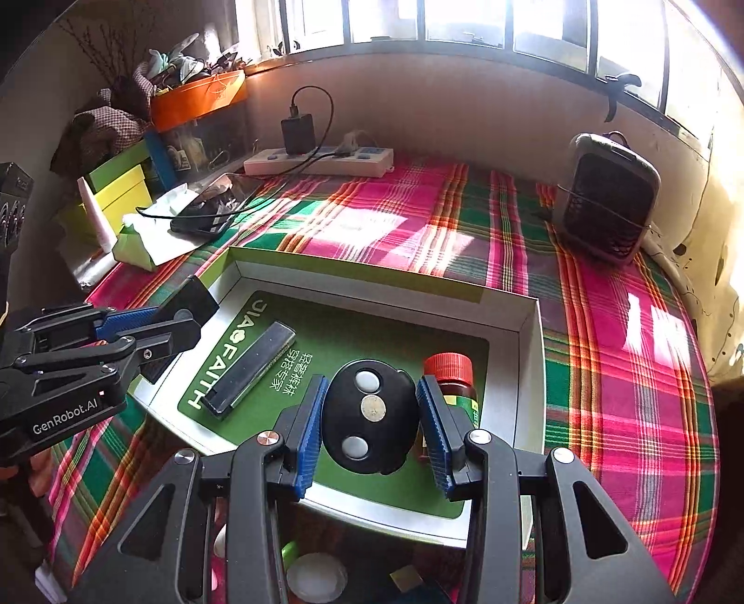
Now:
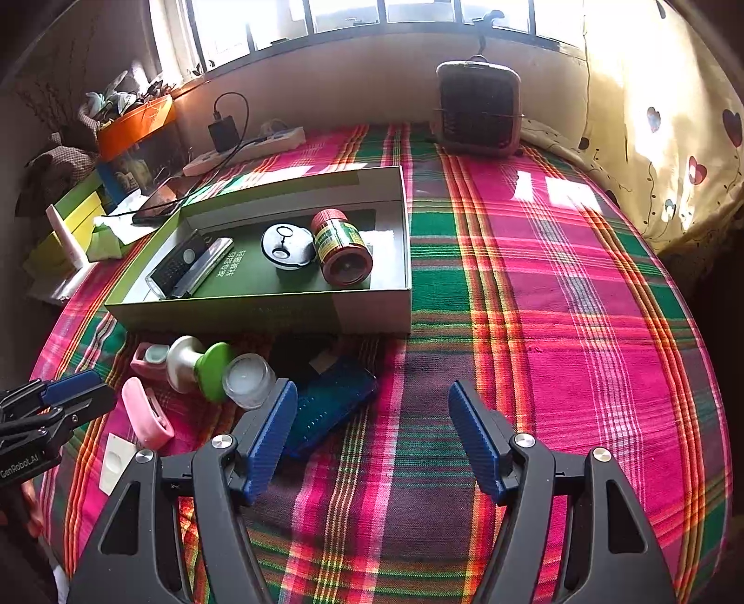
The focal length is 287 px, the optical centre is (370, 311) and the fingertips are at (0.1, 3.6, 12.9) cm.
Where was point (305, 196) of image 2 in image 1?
[405, 294]
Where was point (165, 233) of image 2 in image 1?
[207, 280]
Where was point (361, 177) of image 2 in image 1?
[484, 296]
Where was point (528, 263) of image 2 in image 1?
[622, 457]
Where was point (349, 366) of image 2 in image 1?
[431, 589]
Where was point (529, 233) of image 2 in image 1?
[631, 409]
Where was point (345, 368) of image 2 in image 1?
[427, 590]
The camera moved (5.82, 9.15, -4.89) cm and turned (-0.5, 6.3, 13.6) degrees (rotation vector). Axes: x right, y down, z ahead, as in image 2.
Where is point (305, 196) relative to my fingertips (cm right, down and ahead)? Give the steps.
Same point in image 1: (405, 294)
Lens distortion: too large to triangulate
Estimated depth ≈ 24.6 cm
Right of the camera ≈ -6.0 cm
Down from the camera ≈ -10.7 cm
From the fingertips = (right, down, depth) - fingertips = (-6.0, -10.7, 24.6) - (0.1, 3.6, 12.9) = (-6.1, -14.3, 11.7) cm
Is that point where the fingertips would close? no
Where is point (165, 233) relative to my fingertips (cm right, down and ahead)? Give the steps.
Same point in image 1: (207, 280)
Lens distortion: too large to triangulate
Estimated depth ≈ 23.4 cm
Right of the camera ≈ -21.2 cm
Down from the camera ≈ -8.1 cm
From the fingertips = (right, down, depth) - fingertips = (-21.2, -8.1, 23.4) - (0.1, 3.6, 12.9) = (-21.3, -11.7, 10.5) cm
Is that point where the fingertips would close? no
